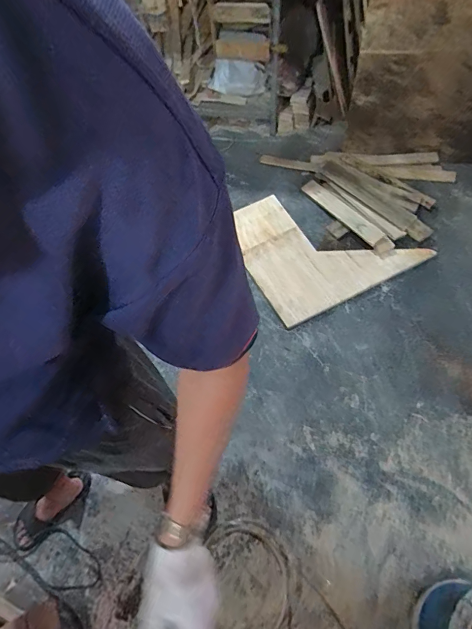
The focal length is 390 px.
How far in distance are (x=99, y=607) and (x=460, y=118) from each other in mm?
2010

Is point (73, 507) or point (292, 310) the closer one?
point (73, 507)

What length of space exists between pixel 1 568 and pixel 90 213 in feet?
4.336

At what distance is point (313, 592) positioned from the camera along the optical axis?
1017mm

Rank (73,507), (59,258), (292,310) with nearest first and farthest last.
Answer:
(59,258) < (73,507) < (292,310)

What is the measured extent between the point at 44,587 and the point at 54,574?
1.44 inches

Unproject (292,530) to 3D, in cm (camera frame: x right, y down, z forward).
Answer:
(16.1, 61.4, 109.3)

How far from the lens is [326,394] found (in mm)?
1264

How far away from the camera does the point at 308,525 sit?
3.592ft

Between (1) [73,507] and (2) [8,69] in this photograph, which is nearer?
(2) [8,69]

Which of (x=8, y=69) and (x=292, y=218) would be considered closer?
(x=8, y=69)

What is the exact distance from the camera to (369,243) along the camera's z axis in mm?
1468

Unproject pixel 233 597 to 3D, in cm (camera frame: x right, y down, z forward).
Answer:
(-0.6, 75.0, 102.1)

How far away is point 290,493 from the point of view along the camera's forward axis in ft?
3.730

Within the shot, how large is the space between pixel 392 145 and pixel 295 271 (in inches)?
29.03

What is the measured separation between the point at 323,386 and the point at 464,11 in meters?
1.591

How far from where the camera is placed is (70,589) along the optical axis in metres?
1.058

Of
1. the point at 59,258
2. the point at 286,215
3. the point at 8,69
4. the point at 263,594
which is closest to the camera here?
the point at 8,69

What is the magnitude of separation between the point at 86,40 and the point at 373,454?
124.8 centimetres

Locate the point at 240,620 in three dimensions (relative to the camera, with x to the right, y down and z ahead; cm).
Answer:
(1.1, 79.6, 100.1)

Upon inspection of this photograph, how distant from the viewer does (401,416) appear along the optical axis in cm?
120.2

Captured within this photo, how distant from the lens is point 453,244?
141.9 cm

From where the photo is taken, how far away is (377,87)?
1559 mm
